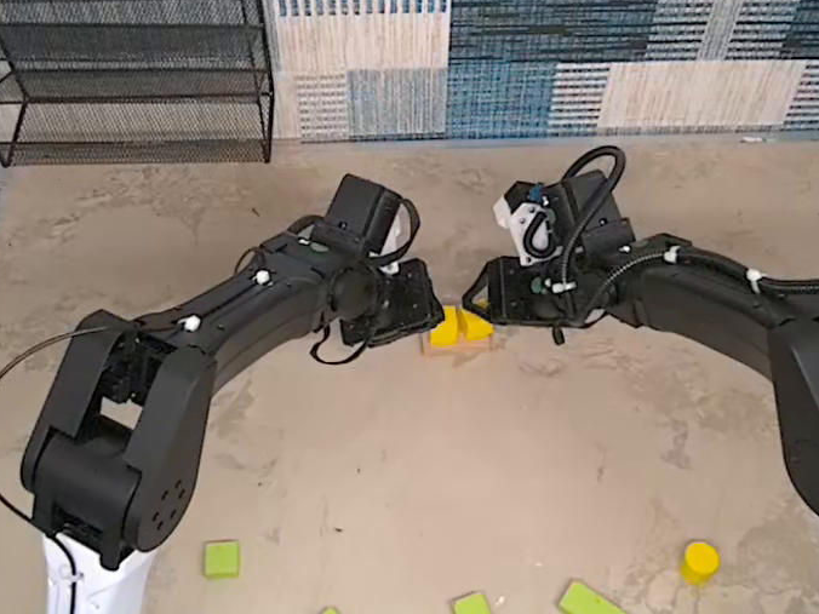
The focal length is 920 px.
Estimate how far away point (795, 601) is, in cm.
85.4
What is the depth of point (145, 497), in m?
0.54
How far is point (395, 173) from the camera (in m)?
1.20
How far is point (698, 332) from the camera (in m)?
0.69
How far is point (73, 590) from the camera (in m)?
0.58
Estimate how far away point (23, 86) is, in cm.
115.9
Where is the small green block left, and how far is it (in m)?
(222, 558), 0.873 m
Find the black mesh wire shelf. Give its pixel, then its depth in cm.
(80, 26), 112.2 cm
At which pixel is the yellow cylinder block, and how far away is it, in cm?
(702, 558), 85.7 cm
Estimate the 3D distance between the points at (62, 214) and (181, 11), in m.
0.30
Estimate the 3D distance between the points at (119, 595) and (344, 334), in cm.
39.3
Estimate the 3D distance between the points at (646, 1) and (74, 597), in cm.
90.1
